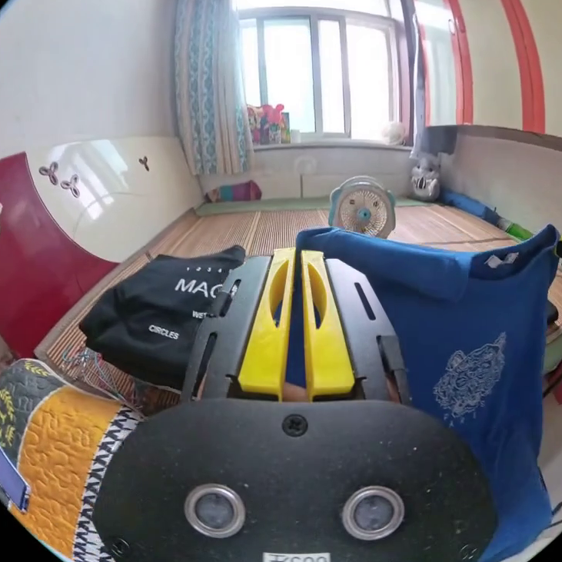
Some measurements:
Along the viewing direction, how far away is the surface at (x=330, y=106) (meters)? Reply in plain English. Somewhere near 1.69m.
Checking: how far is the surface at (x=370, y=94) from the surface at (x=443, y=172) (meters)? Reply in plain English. The distance is about 1.15m.
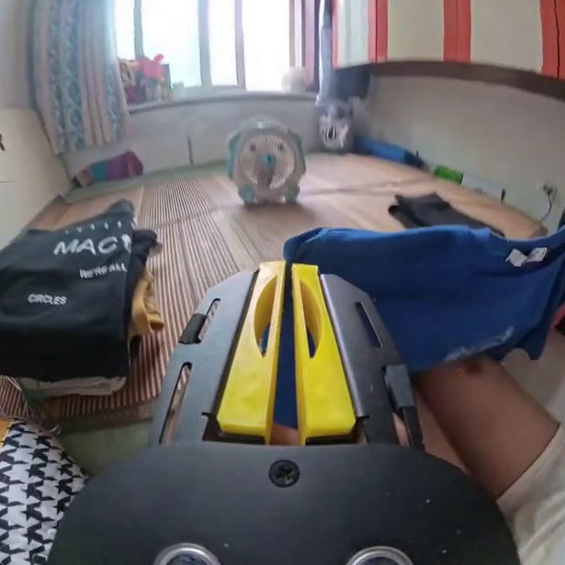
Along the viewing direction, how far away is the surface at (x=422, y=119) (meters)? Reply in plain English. Somewhere near 1.55m.
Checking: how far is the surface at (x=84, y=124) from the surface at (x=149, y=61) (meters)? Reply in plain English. The distance is about 0.70m.
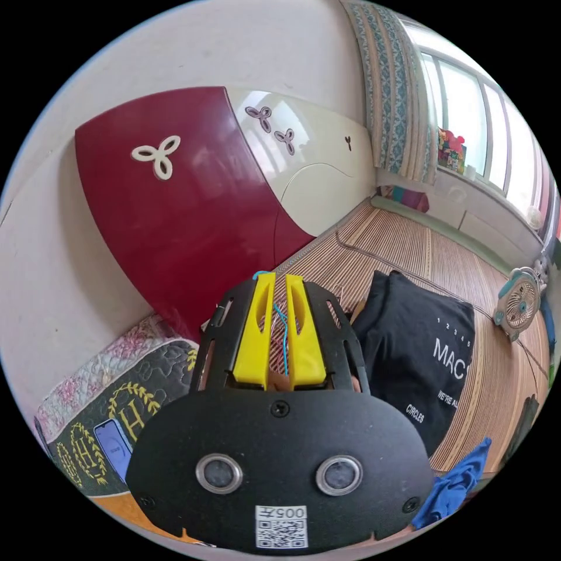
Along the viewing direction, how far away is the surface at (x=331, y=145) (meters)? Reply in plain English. Somewhere near 0.63m.
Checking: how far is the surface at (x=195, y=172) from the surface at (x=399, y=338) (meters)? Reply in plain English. The distance is about 0.57m.
